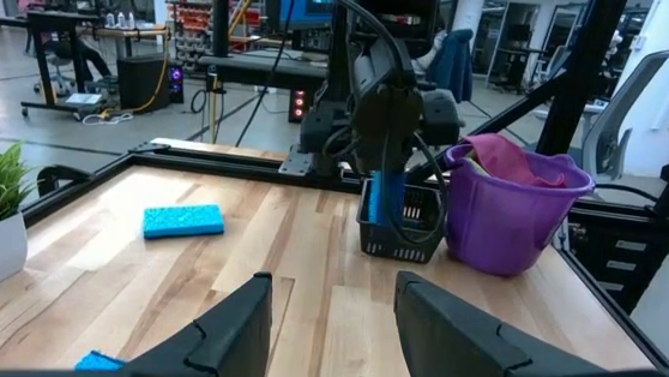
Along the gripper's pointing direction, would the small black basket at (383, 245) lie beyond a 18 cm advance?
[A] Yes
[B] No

A

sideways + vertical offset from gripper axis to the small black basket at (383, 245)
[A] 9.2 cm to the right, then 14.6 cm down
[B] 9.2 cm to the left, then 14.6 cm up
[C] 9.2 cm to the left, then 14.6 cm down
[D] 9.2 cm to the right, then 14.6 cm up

A

